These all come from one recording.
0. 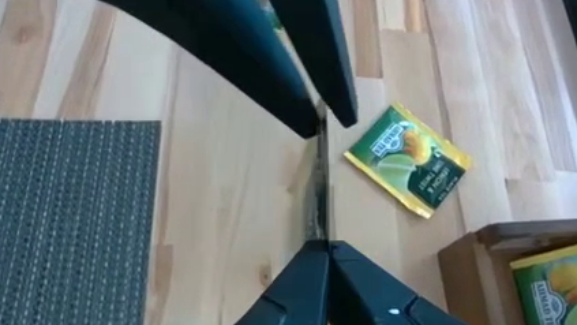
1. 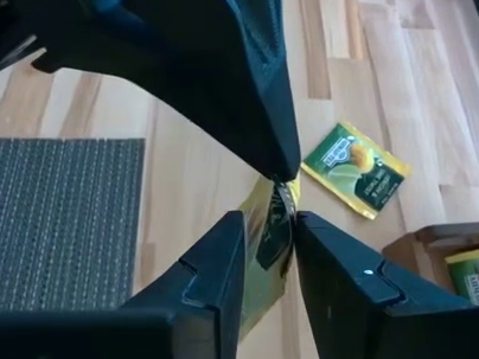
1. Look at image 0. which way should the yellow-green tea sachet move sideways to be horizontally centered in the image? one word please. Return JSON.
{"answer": "left"}
